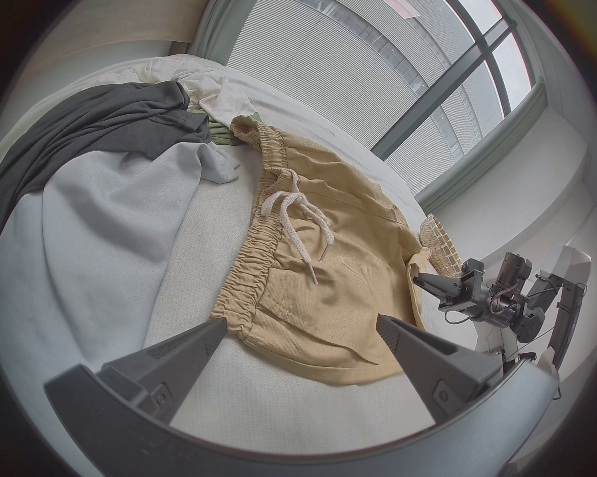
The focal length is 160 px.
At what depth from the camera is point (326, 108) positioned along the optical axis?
955 mm

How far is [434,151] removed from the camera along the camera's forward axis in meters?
1.091

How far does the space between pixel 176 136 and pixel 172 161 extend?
0.038 metres

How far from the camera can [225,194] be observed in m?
0.161

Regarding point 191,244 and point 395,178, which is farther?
point 395,178

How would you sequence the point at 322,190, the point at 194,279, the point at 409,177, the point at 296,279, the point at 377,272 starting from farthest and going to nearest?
the point at 409,177 > the point at 377,272 > the point at 322,190 > the point at 296,279 > the point at 194,279

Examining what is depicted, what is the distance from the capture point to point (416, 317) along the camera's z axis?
213 mm

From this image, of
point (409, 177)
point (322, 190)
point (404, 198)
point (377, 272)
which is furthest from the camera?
point (409, 177)

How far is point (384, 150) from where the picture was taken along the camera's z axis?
3.767ft

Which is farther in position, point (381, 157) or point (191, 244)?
point (381, 157)

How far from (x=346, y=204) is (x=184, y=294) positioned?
0.222 metres

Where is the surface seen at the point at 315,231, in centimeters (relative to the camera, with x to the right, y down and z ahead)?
(2.0, -0.8, 17.9)

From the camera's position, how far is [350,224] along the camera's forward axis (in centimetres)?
23.7

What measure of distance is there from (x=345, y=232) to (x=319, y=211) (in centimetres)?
5.9

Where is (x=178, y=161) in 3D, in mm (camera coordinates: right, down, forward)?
(-111, -72, 120)

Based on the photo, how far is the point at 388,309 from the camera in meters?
0.205

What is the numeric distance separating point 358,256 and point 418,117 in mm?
1440

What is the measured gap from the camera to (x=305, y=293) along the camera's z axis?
13.5cm

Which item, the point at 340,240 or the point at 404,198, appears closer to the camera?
the point at 340,240

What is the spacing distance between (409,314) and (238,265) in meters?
0.283

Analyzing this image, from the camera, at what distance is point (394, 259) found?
26.9cm

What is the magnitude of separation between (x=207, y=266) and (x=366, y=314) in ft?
0.569

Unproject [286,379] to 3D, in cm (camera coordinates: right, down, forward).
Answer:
(-0.8, 10.6, 9.7)
